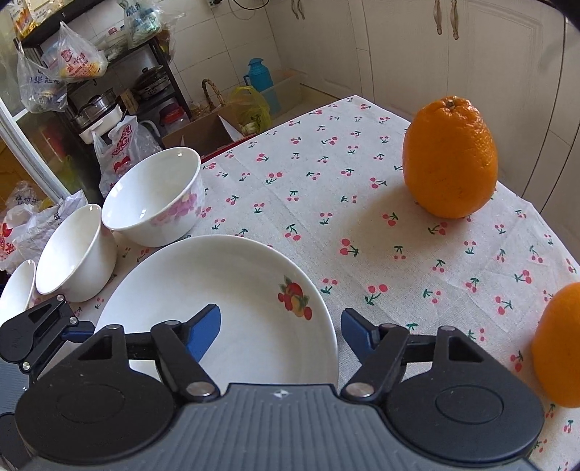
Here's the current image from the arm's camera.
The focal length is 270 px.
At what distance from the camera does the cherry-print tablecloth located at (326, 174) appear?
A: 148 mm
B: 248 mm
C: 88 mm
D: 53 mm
B
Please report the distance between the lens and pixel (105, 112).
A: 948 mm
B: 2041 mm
A
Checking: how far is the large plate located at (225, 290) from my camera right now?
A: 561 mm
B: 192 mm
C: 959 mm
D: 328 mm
B
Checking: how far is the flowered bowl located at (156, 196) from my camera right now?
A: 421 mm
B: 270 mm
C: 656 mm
B
